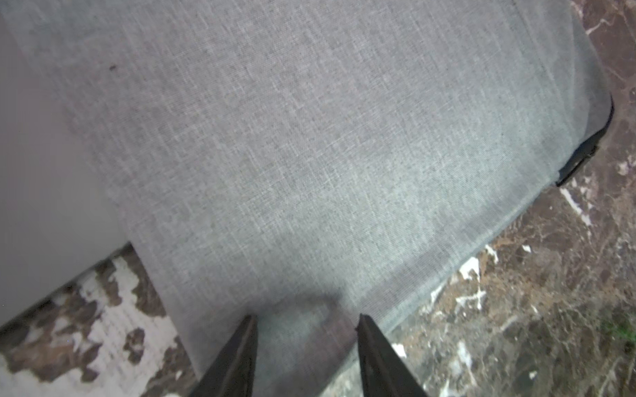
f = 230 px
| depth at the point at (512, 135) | 6 in |
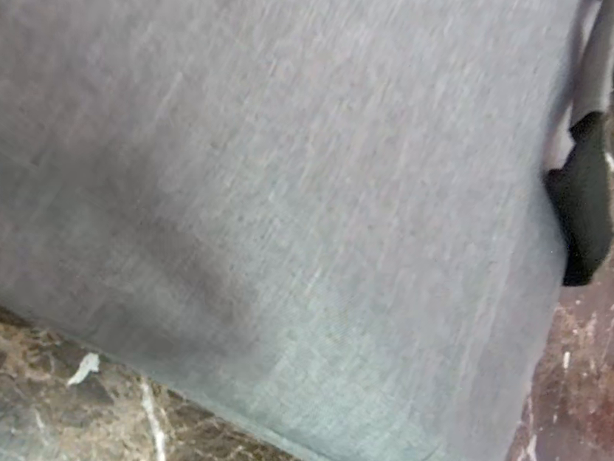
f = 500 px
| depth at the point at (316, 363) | 5 in |
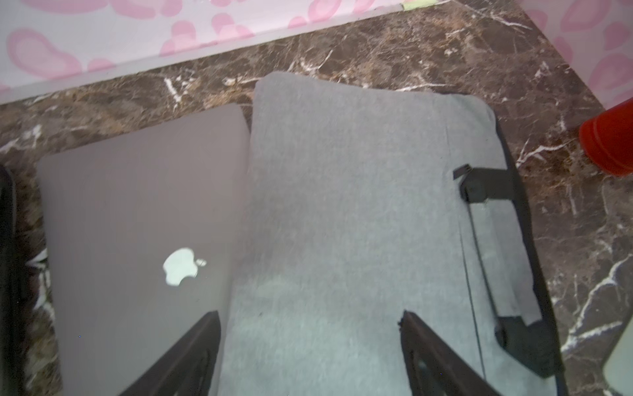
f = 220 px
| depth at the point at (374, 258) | 9 in |
